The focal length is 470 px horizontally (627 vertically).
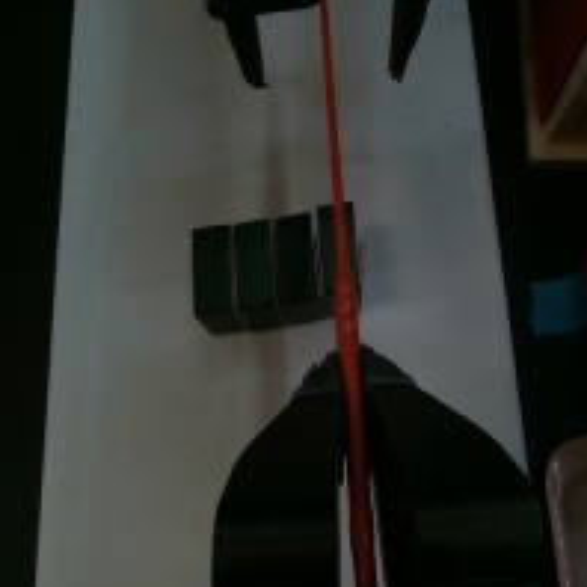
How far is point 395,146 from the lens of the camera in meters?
0.287

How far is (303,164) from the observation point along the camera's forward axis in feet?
0.961

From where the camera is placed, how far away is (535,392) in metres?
0.242

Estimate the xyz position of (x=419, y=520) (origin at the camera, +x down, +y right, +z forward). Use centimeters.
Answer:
(2.7, 2.0, 7.2)

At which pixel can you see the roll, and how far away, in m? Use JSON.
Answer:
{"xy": [265, 265], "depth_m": 0.238}

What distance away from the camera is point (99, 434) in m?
0.272

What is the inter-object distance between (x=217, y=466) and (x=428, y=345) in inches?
5.04

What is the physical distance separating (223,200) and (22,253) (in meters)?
0.131

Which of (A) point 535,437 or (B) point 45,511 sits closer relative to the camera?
(A) point 535,437

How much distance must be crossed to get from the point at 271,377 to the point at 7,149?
0.217m

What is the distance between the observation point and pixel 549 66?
25.2cm

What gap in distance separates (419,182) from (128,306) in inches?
7.27

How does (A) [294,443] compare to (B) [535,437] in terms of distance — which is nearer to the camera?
(A) [294,443]

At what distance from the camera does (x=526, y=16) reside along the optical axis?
284 millimetres

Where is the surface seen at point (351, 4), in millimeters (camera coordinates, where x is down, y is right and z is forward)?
(-145, 39, 315)

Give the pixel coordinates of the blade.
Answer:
(345, 306)

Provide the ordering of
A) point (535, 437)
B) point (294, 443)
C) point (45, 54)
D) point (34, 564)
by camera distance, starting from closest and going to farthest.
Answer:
point (294, 443) < point (535, 437) < point (34, 564) < point (45, 54)

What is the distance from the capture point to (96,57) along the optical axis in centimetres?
33.3

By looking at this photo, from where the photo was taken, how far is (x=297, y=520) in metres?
0.072
